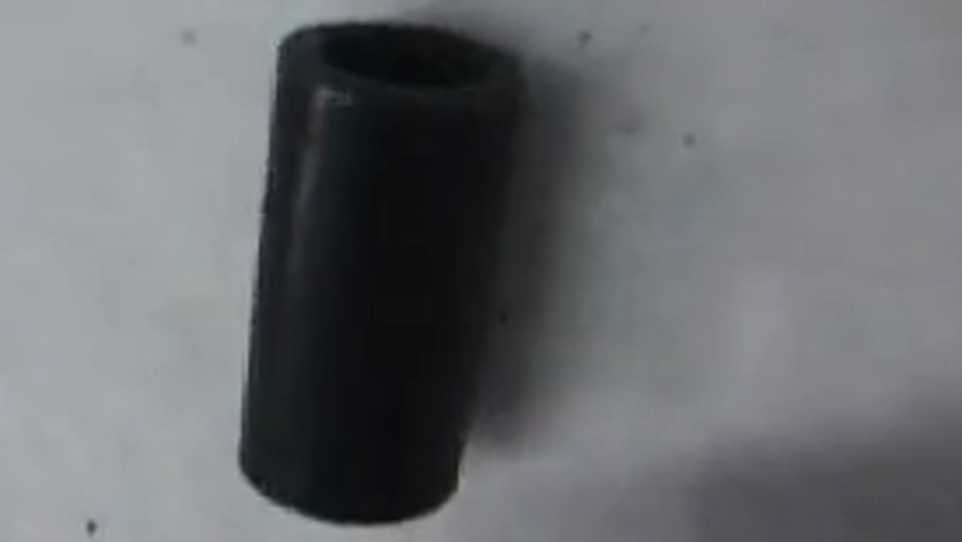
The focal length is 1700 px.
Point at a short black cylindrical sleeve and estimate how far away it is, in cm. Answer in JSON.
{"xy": [386, 277], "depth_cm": 12.2}
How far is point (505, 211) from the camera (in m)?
0.132
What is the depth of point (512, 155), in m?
0.126
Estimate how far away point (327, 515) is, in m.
0.130
